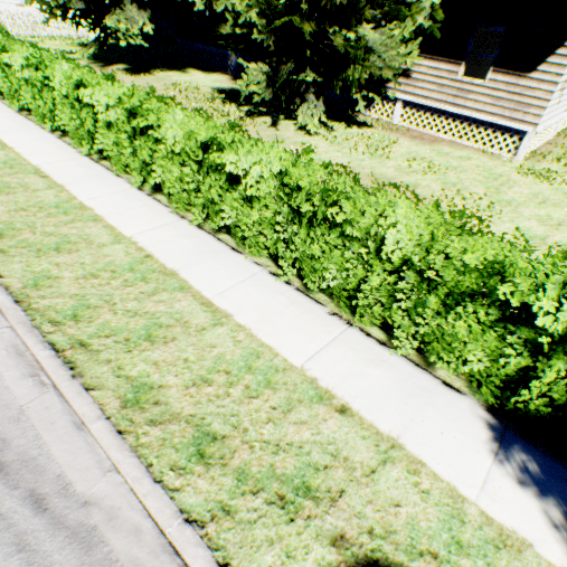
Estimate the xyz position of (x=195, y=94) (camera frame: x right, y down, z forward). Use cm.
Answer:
(-376, -810, 1589)

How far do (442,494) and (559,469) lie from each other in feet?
4.65

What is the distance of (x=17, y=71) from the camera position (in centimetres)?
970

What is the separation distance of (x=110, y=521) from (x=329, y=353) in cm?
285

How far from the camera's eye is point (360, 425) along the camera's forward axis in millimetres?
3830

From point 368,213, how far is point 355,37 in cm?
971

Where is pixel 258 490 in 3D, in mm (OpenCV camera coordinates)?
(-219, 1913, 3232)

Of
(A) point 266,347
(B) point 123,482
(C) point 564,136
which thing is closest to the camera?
(B) point 123,482

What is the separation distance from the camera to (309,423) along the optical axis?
381 cm

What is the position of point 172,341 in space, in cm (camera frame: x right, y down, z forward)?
(-140, 75, 458)

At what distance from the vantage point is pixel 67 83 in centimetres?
850

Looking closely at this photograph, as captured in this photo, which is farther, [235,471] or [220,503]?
[235,471]

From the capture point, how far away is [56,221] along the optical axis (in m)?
6.61

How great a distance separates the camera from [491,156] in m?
12.8

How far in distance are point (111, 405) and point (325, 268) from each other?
3.18m

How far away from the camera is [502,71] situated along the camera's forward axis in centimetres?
1193

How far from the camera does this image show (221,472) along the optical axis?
10.9 feet

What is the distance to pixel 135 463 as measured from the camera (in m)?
3.35

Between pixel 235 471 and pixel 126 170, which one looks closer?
pixel 235 471

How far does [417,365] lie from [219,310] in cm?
280

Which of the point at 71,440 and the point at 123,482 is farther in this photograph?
the point at 71,440

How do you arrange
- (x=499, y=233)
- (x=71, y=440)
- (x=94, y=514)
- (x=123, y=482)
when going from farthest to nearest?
(x=499, y=233)
(x=71, y=440)
(x=123, y=482)
(x=94, y=514)

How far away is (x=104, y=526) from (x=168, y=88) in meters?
17.1
